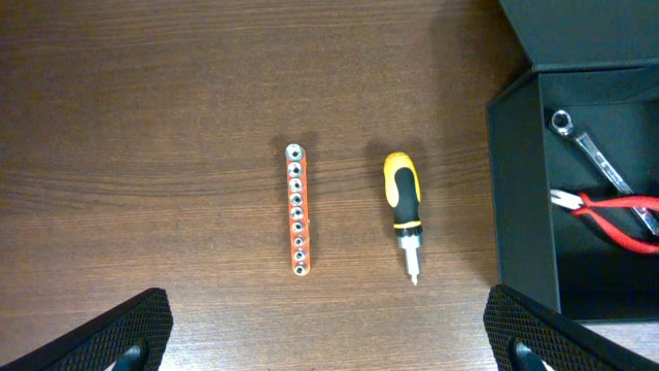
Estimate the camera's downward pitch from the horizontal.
Around 84 deg

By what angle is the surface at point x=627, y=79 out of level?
Around 86 deg

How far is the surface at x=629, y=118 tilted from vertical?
Around 89 deg

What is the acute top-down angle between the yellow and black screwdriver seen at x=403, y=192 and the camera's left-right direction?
Around 78 deg

